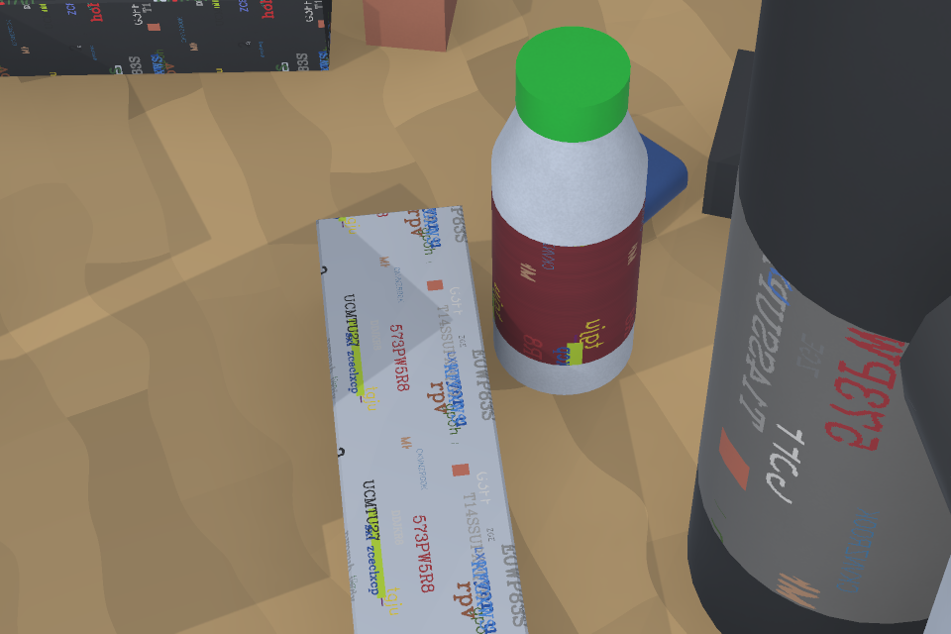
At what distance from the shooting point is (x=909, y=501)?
0.446 meters

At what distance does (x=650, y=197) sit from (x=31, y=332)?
198 mm

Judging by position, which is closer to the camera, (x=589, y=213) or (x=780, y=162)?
(x=780, y=162)

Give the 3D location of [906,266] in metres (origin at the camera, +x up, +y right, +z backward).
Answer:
(0.010, 0.085, -0.384)

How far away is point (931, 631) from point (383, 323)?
200mm

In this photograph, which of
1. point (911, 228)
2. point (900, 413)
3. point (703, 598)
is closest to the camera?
point (911, 228)

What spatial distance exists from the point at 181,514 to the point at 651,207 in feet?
0.582

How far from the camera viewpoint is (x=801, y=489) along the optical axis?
0.457m

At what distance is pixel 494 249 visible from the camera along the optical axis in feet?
1.821

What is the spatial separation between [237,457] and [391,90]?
0.510ft

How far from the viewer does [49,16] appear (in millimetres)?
647

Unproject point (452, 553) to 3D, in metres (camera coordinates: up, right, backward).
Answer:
(-0.062, -0.006, -0.507)

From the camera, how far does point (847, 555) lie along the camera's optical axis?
0.468 m

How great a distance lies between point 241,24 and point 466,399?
183mm

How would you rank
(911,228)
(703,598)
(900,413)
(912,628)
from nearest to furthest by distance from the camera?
(911,228), (900,413), (912,628), (703,598)

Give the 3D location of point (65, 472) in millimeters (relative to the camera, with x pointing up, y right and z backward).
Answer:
(-45, -120, -570)

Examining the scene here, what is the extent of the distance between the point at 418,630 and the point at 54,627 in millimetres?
112

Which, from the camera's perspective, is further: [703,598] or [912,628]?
[703,598]

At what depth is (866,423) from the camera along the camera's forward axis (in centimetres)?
42.6

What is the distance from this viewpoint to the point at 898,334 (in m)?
0.400

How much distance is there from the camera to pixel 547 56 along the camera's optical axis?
19.98 inches

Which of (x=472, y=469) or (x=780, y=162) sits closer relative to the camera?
(x=780, y=162)

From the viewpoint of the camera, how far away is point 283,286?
2.006ft
